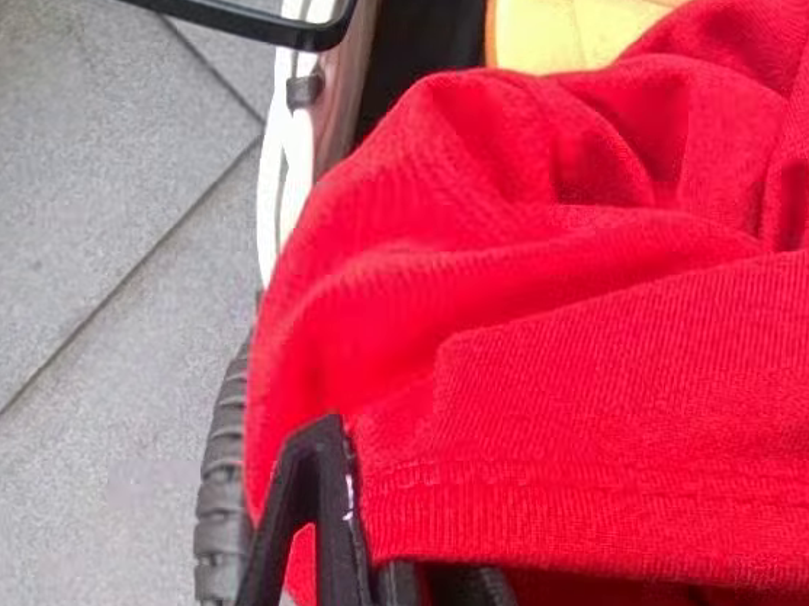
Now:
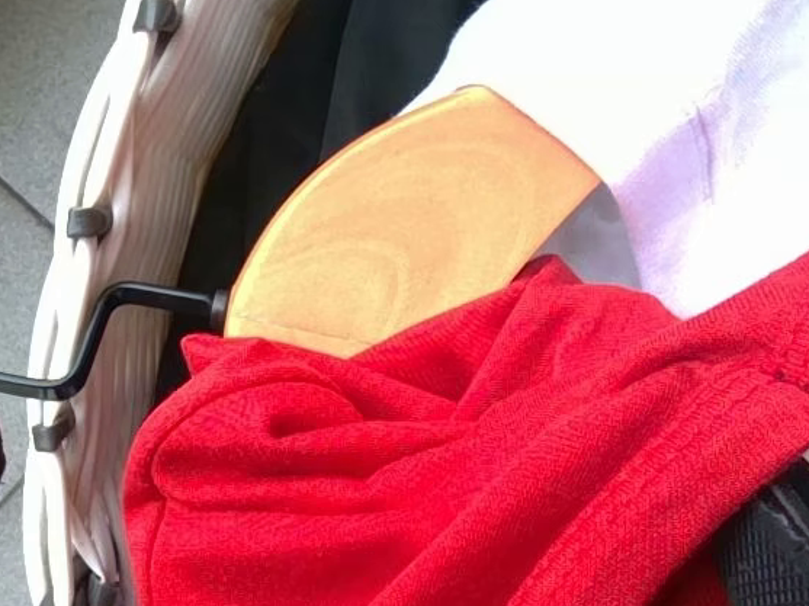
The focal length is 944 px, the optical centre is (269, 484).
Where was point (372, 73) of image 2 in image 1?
out of view
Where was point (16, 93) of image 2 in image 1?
out of view
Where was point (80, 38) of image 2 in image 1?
out of view
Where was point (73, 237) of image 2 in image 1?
out of view
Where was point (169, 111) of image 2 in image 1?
out of view
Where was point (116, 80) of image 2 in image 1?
out of view
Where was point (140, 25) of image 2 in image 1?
out of view
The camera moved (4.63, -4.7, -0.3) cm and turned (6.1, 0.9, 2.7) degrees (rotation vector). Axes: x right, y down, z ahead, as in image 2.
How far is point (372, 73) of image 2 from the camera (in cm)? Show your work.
Same point in image 1: out of view, so can't triangulate
Depth ≈ 22.9 cm
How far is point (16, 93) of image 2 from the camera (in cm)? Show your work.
Same point in image 1: out of view, so can't triangulate
Depth ≈ 51.5 cm
